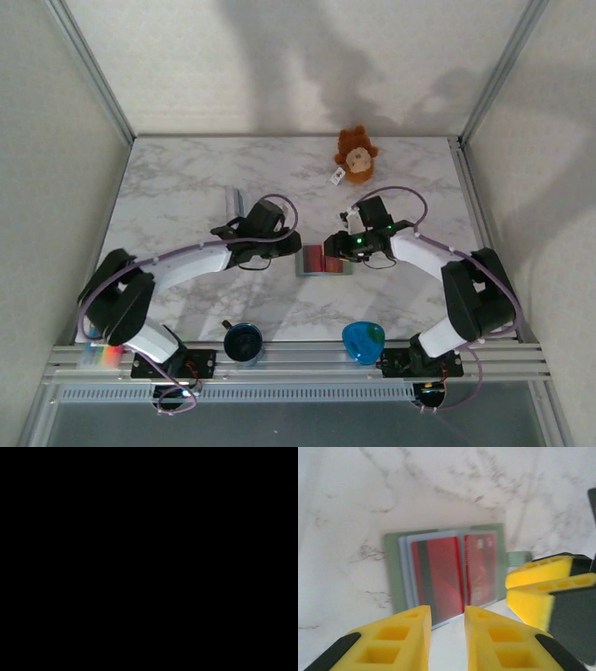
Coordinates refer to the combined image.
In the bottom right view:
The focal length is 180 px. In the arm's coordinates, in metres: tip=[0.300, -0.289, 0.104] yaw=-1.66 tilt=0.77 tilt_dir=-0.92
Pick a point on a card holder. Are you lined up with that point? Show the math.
Card holder: at (394, 569)
Where the gripper would land if lowered straight down: (392, 587)
Error right in the image ≈ 0.002 m
Error up in the image ≈ 0.016 m
Image right, in the arm's axes = (cos(yaw), sin(yaw)) = (cos(-1.66), sin(-1.66)) = (-0.089, -0.996)
Image up, in the arm's axes = (-sin(yaw), cos(yaw)) = (0.996, -0.089)
Move = error right × image right + error up × image up = 0.002 × (-0.089, -0.996) + 0.016 × (0.996, -0.089) = (0.016, -0.003) m
Goal = tip + move = (0.300, -0.289) + (0.016, -0.003) = (0.316, -0.292) m
Distance to move = √(0.016² + (-0.003)²) = 0.016 m
Lined up (within 0.02 m)? 0.016 < 0.02, so yes
